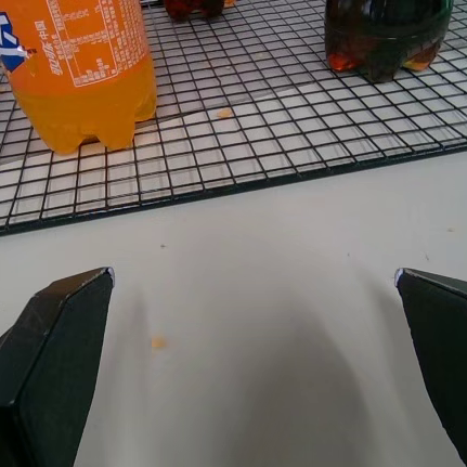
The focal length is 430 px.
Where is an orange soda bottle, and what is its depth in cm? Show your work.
Location: (74, 64)
Edges: (8, 77), (154, 77)
Apparent size = 154 − 8 = 146 px
True size ≈ 6.1 cm
Depth = focal length × true size ÷ apparent size = 430 × 6.1 ÷ 146 = 18.0 cm
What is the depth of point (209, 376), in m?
0.121
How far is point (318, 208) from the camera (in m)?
0.167
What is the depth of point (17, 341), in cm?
6.8
